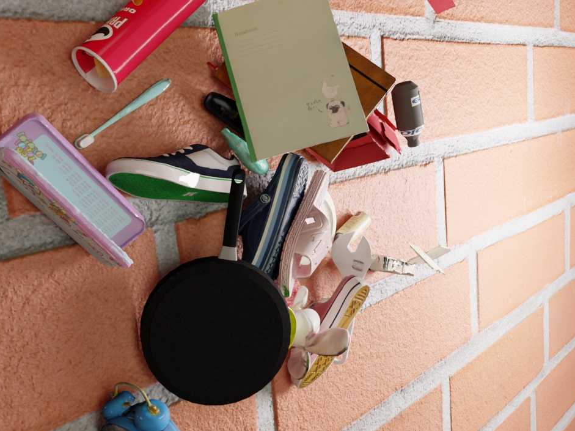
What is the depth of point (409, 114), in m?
0.931
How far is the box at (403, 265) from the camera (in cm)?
113.2
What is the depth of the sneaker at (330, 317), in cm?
105.2
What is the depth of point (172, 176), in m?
0.775
